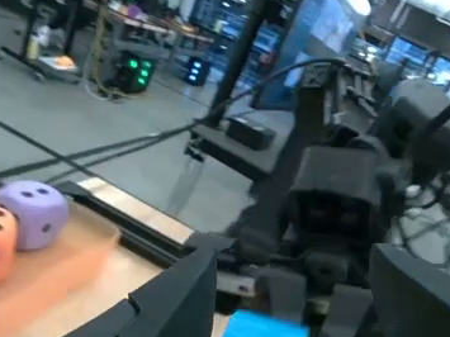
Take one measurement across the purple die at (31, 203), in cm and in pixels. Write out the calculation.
Physical size ≈ 10.5 cm
Endpoints: (21, 181), (51, 243)
Size in pixels = √((51 - 21)² + (243 - 181)²) = 69 px
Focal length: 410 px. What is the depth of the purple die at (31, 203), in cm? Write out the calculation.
Distance from the camera = focal length × physical size / size in pixels = 410 × 10.5 / 69 = 62.4 cm
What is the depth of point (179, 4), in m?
4.827
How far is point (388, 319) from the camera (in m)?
0.093
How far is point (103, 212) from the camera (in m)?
0.794
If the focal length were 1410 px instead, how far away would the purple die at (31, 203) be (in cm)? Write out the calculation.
Distance from the camera = focal length × physical size / size in pixels = 1410 × 10.5 / 69 = 214.6 cm
